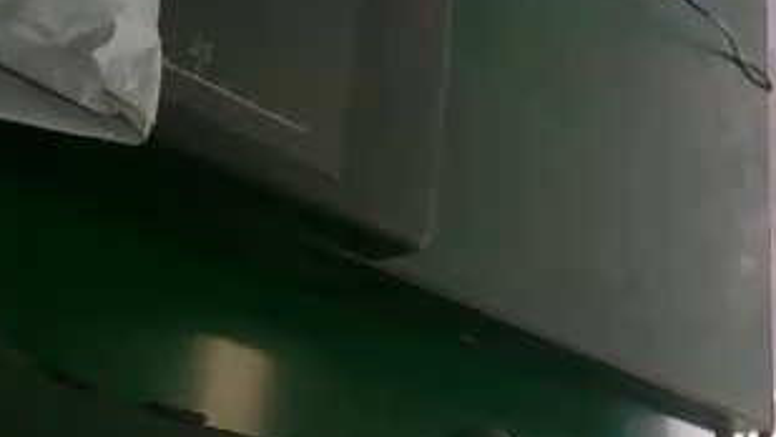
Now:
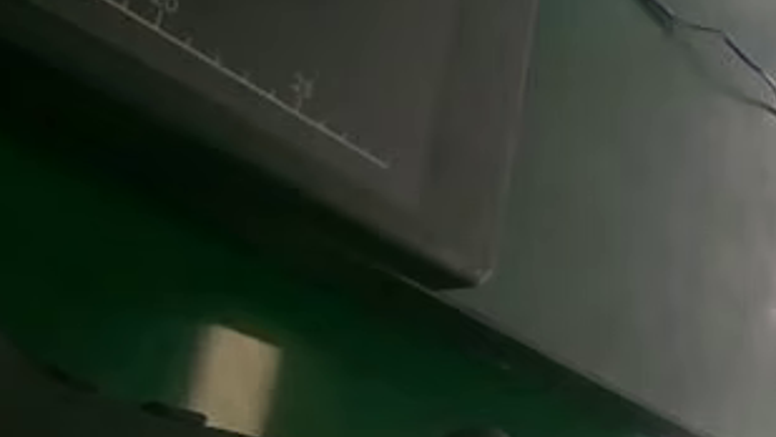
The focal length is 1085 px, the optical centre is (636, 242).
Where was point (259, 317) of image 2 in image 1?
[196, 303]
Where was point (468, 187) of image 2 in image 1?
[399, 146]
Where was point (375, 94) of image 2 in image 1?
[287, 54]
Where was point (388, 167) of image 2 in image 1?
[308, 129]
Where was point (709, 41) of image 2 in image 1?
out of view
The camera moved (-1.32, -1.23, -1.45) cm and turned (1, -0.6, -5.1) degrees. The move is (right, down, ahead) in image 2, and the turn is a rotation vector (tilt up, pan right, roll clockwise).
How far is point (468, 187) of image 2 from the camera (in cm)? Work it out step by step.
In image 1: (399, 146)
Lens distortion: small
Corrected for the turn = (399, 146) rotated by (-1, 0.6, 5.1) degrees = (420, 145)
Parallax in x = 420 - 468 = -48 px
Pixels from centre = 420 - 636 = -216 px
Depth = (focal length * move right - pixels from centre * move ahead) / parallax = (1085 * (-1.32) - (-216) * (-1.45)) / (-48) = (-1432.2 - 313.2) / (-48) = -1745.4 / (-48) = 36.4 cm
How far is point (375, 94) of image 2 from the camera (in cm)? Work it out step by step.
In image 1: (287, 54)
Lens distortion: small
Corrected for the turn = (287, 54) rotated by (-1, 0.6, 5.1) degrees = (318, 44)
Parallax in x = 318 - 375 = -57 px
Pixels from centre = 318 - 636 = -318 px
Depth = (focal length * move right - pixels from centre * move ahead) / parallax = (1085 * (-1.32) - (-318) * (-1.45)) / (-57) = (-1432.2 - 461.1) / (-57) = -1893.3 / (-57) = 33.2 cm
